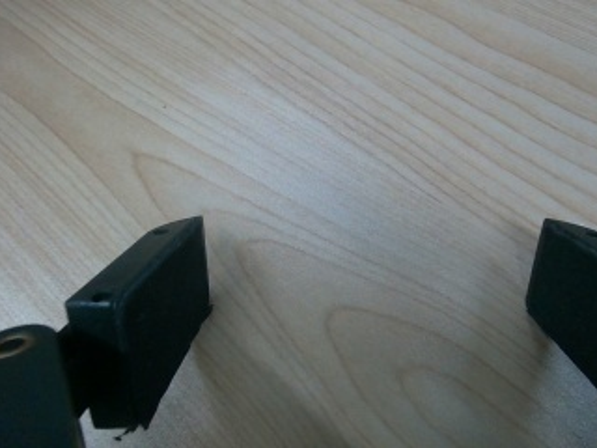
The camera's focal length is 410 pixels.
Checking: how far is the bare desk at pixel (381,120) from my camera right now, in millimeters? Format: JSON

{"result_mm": 126}

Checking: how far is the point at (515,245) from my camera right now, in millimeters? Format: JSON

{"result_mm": 104}

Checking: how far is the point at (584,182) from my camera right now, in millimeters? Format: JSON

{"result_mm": 111}

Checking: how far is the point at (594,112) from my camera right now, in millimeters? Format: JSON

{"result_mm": 122}

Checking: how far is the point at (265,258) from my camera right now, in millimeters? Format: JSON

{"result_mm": 107}

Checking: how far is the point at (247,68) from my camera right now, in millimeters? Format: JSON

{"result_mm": 141}

